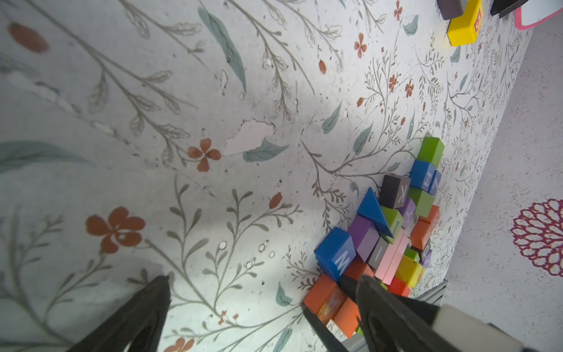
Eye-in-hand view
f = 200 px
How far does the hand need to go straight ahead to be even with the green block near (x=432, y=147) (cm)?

17.2 cm.

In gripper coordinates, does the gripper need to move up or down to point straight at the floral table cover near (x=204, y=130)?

Shift up.

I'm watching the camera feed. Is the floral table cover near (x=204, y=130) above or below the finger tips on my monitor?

In the picture, the floral table cover near (x=204, y=130) is above the finger tips.

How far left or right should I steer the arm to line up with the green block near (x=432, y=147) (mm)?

About 203 mm to the right, I think.

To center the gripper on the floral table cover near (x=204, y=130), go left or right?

Pretty sure it's left.

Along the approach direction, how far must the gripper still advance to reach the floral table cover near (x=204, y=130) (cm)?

Roughly 3.4 cm.

